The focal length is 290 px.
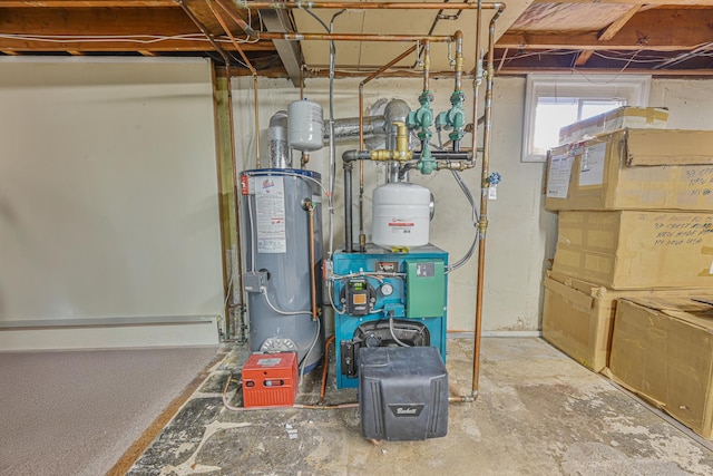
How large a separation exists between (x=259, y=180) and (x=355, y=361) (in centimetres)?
126

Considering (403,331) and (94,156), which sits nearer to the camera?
(403,331)

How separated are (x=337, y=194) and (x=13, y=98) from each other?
100 inches

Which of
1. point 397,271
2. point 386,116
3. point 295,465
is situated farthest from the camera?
point 386,116

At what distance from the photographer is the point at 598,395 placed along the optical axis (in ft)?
5.57

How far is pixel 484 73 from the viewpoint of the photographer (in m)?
1.46

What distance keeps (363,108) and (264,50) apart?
0.86 m

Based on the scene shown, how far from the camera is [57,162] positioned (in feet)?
7.36

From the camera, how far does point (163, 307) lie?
238 cm

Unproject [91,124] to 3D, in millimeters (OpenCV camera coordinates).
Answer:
(-2064, -886, 2234)

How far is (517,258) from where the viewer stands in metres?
2.48

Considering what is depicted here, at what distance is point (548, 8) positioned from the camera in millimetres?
1778

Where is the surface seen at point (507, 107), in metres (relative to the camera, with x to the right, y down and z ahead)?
(1.24, -1.07, 2.35)

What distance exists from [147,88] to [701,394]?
3898 millimetres

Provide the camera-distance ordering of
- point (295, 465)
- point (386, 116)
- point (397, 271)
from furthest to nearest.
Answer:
point (386, 116), point (397, 271), point (295, 465)

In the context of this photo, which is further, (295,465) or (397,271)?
(397,271)

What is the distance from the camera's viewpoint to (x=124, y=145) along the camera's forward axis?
2258 mm

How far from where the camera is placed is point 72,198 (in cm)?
228

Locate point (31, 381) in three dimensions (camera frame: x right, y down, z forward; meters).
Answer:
(-2.13, 0.94, 1.88)

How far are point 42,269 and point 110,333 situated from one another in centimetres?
77

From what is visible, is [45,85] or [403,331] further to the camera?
[45,85]

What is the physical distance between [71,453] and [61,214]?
1.83 metres

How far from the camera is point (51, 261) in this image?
2.31 m
